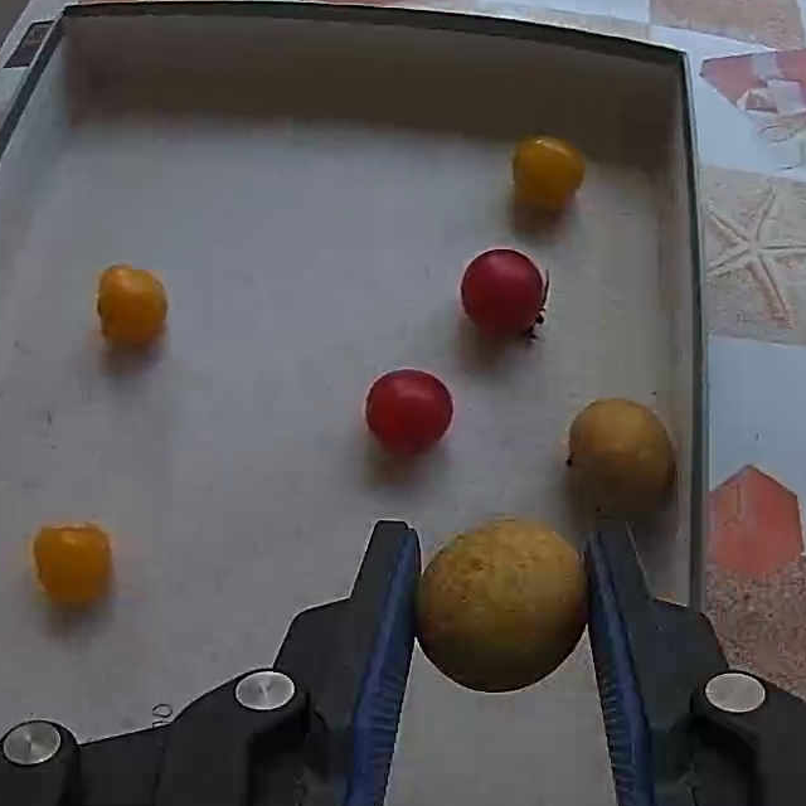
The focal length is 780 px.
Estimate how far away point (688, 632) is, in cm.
8.9
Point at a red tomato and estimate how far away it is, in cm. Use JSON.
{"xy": [407, 413], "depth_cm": 18.7}
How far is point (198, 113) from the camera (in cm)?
24.0
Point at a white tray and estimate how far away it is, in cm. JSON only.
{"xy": [309, 168], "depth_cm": 23.3}
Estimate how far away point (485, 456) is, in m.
0.20
